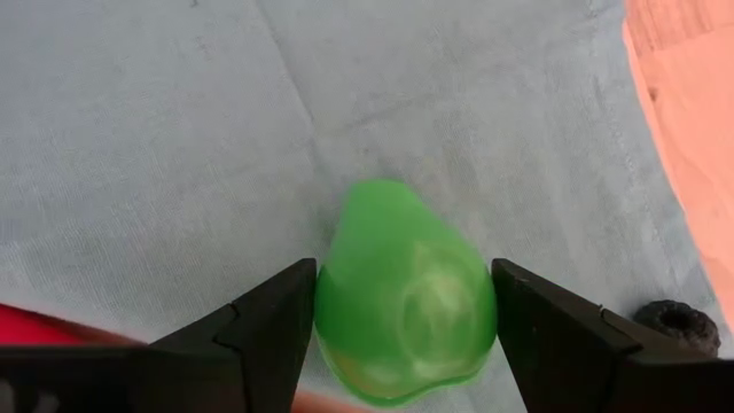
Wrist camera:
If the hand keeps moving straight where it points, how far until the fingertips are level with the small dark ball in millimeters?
13

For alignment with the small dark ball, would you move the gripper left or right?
right

